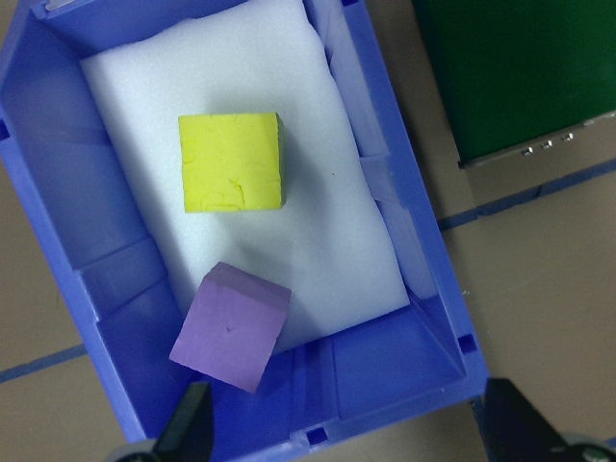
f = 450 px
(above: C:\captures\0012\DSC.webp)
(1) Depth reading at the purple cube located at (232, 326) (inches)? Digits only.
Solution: 11.2
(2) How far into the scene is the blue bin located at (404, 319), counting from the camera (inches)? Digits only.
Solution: 13.3
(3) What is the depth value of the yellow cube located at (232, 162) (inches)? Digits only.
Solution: 10.9
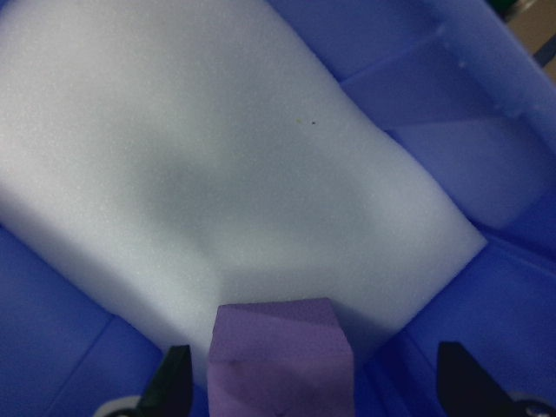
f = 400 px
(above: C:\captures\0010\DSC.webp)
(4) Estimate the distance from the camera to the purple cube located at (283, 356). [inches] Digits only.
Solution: 6.4
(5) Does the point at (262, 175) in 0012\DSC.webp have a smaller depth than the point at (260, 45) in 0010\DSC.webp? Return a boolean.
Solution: false
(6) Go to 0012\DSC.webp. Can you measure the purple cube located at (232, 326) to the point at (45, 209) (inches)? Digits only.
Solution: 5.0
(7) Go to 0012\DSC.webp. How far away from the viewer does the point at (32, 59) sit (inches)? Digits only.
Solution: 10.6
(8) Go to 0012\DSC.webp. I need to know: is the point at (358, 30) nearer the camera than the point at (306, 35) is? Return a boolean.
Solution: true
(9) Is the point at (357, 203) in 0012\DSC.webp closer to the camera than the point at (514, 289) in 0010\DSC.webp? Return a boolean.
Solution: false
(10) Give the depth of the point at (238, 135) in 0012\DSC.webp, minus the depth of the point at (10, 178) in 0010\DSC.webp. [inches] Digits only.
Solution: 2.8
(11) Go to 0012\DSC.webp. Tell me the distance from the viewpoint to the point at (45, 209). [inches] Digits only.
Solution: 9.2
